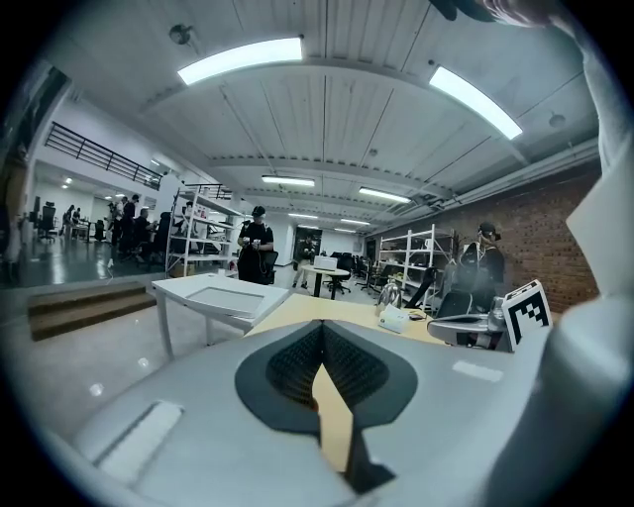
The camera sees the surface at [212, 165] at a depth of 2.67m.
The surface at [335, 190] lies at roughly 3.96m from the camera.
Out of the surface at [276, 123] and the surface at [420, 188], closest to the camera is the surface at [276, 123].
Looking through the camera, the surface at [202, 152] is about 2.39m away.
The distance between the lens and the surface at [310, 158] is 2.63m.
The distance between the lens and the surface at [188, 253] is 2.71m.
Going straight from the surface at [310, 158] to the surface at [335, 190] covers 1.48m.
